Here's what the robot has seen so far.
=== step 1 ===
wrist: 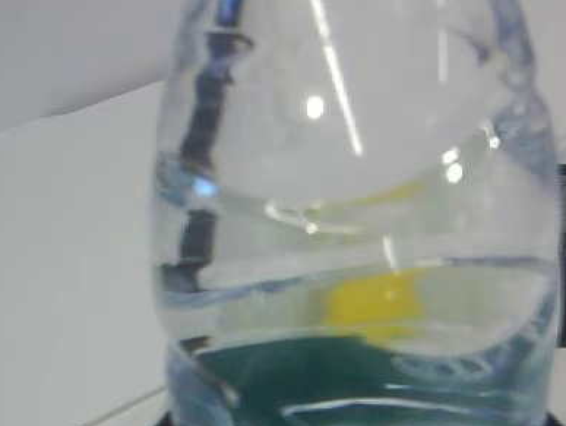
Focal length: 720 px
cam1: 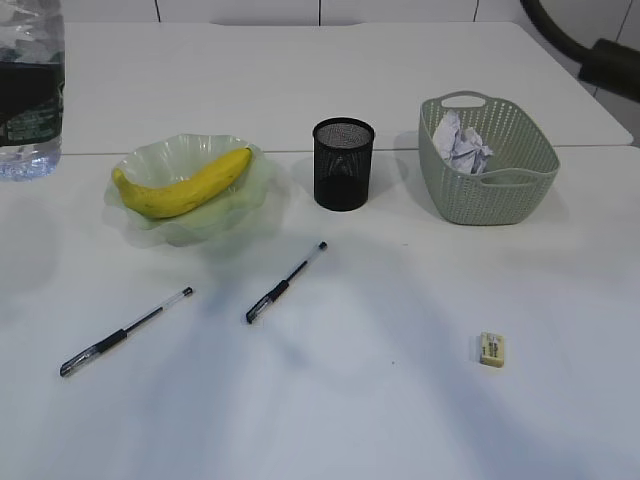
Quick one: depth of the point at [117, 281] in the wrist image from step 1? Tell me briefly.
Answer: Somewhere near 68.0 centimetres.
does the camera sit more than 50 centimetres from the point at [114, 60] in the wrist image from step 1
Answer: yep
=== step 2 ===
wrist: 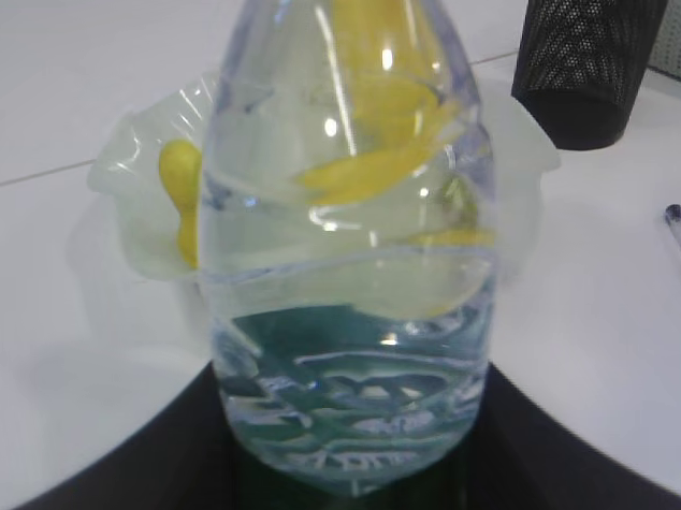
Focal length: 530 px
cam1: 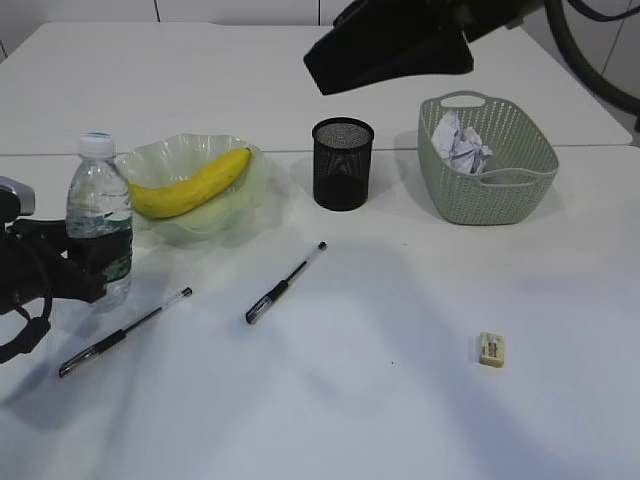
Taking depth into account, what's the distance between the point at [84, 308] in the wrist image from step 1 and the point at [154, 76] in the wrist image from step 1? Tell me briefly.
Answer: Looks like 47.3 centimetres.
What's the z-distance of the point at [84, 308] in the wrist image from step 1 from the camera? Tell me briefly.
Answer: Depth: 65.9 centimetres.
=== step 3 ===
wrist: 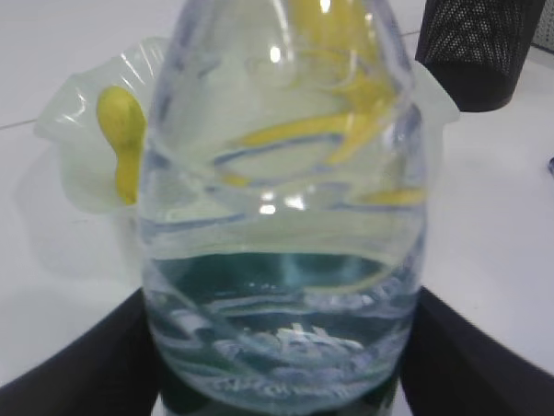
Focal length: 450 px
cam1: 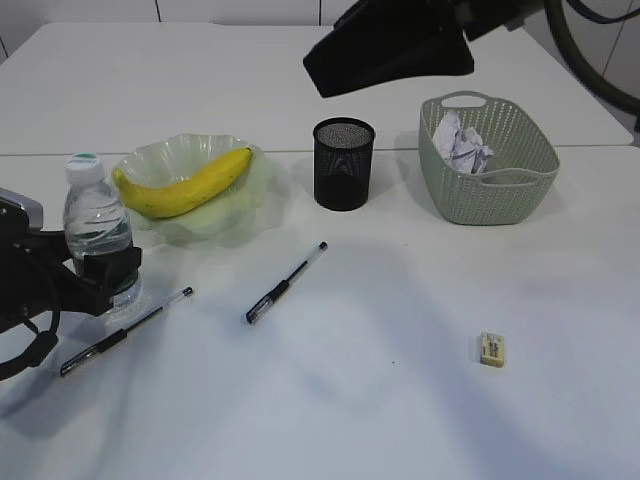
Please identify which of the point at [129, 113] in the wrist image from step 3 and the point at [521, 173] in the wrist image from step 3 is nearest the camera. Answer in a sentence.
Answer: The point at [129, 113] in the wrist image from step 3 is closest.
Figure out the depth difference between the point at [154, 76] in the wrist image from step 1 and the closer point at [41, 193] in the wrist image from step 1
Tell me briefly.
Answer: 19.1 centimetres.
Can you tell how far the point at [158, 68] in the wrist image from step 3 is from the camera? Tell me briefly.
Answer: Maybe 30.0 centimetres.
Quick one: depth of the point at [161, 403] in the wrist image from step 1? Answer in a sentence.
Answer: It's roughly 54.0 centimetres from the lens.
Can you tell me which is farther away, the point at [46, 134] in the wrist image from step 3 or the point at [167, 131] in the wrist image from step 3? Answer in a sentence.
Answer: The point at [167, 131] in the wrist image from step 3 is further away.
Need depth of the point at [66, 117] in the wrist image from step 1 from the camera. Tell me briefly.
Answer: About 101.4 centimetres from the camera.
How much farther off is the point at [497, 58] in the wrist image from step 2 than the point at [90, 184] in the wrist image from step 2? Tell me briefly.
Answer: About 22.8 centimetres.
